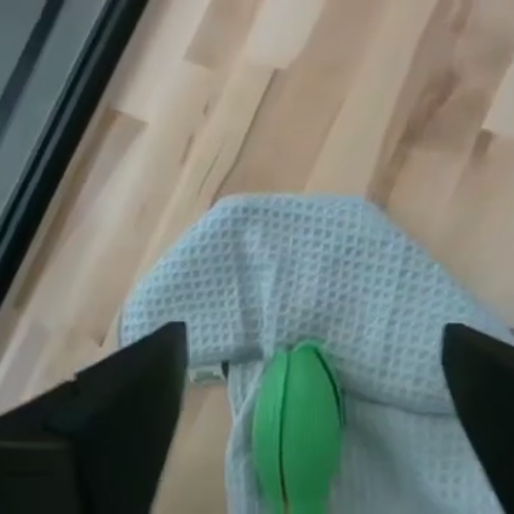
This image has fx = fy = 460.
Input: How deep is the grey cloth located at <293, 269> relative to the fingertips, in the gripper's pointing direction?
Output: The grey cloth: 0.171m.
Input: How far is the smooth green toy vegetable located at <296, 429> from where the picture was taken?
Output: About 0.247m.
Input: Per the end effector's camera, does it need to go up or down to point at the smooth green toy vegetable located at <296, 429>?
Output: It has to go down to point at the smooth green toy vegetable located at <296, 429>.
